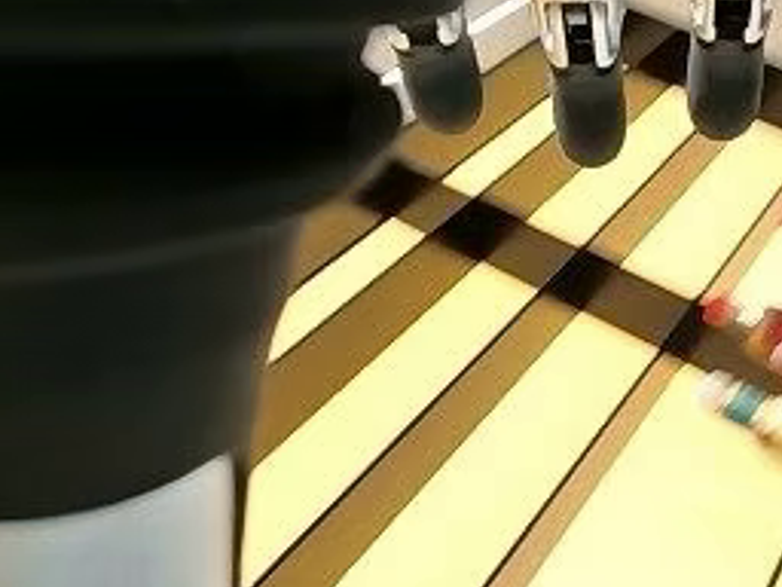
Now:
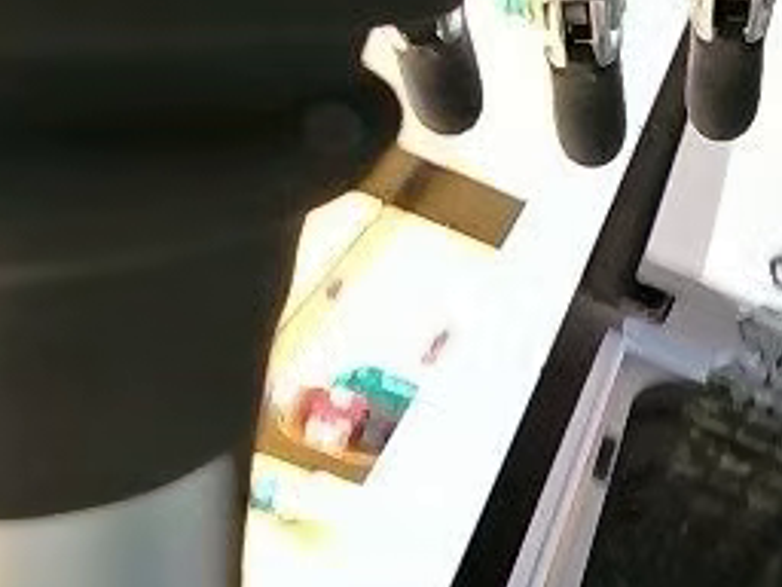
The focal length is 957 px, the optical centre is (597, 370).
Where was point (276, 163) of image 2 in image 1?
on the gripper
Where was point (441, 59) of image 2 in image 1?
on the gripper
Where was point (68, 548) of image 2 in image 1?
on the gripper
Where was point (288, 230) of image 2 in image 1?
on the gripper
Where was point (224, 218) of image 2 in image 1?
on the gripper
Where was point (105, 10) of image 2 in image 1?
on the gripper
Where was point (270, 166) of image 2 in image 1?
on the gripper
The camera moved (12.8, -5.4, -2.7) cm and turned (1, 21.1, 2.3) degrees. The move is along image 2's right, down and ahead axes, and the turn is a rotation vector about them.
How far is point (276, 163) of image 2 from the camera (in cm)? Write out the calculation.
Match in image 1: it moves with the camera, so can't triangulate
Estimated depth ~ 6.2 cm
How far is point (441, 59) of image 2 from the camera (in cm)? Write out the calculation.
Match in image 1: it moves with the camera, so can't triangulate
Estimated depth ~ 16.4 cm
